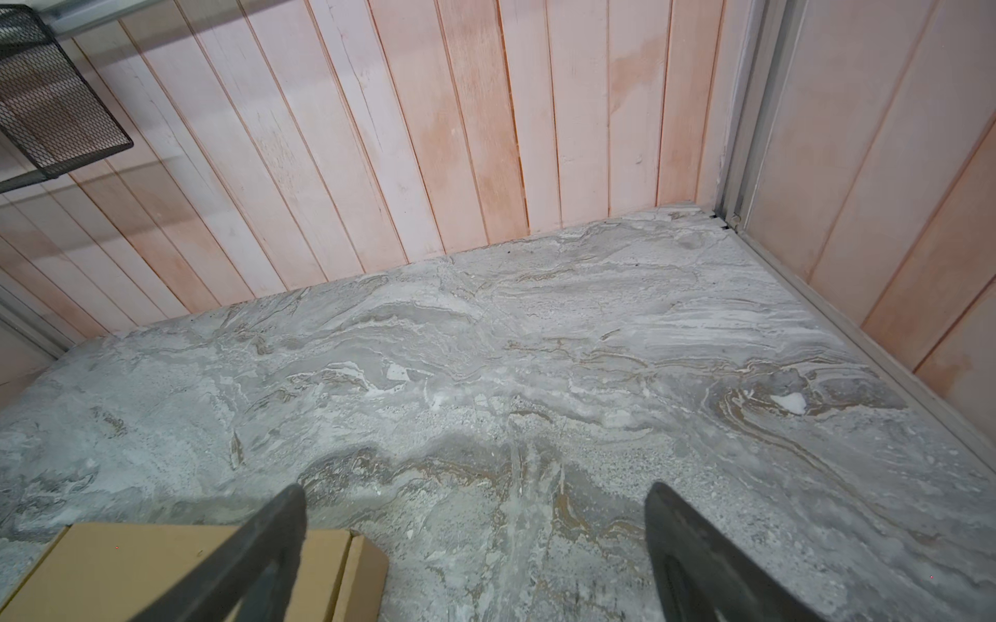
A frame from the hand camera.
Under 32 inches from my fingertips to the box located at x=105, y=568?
Yes

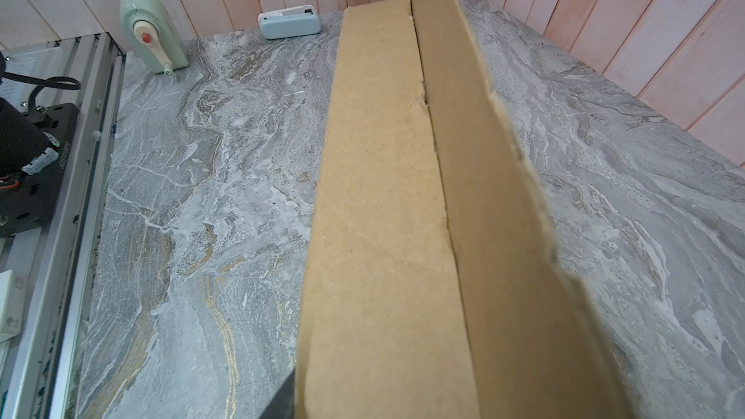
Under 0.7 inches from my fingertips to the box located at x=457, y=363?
No

